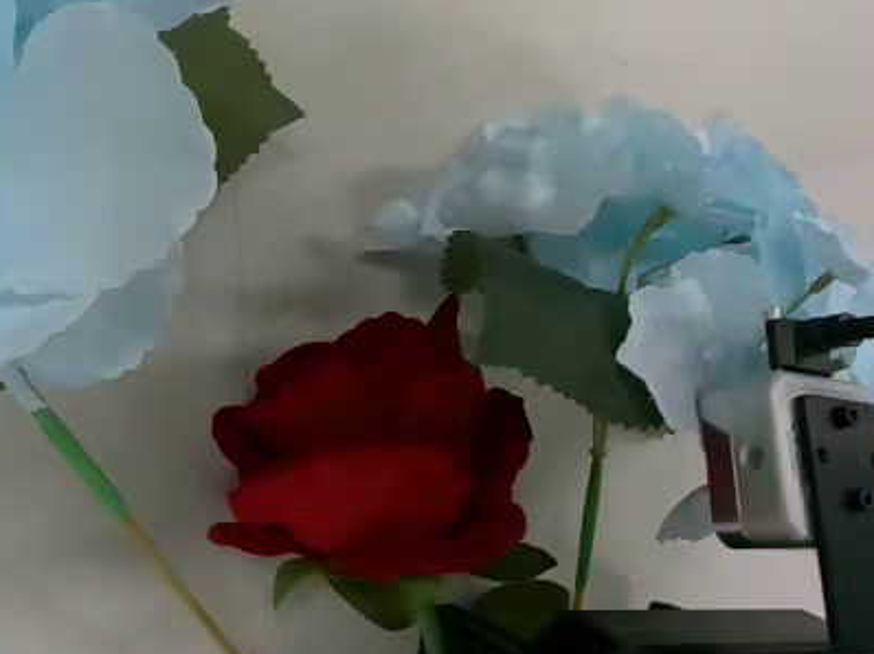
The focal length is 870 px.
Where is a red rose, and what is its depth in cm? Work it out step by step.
Pixel: (389, 446)
Edge pixels: (213, 432), (527, 444)
Size in pixels = sqrt((527 - 213)^2 + (444 - 432)^2) = 314 px
Actual size ≈ 9.1 cm
Depth = focal length * actual size / size in pixels = 870 * 9.1 / 314 = 25.2 cm
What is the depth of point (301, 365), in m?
0.25
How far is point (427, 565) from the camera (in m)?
0.25
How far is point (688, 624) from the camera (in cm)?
23.4
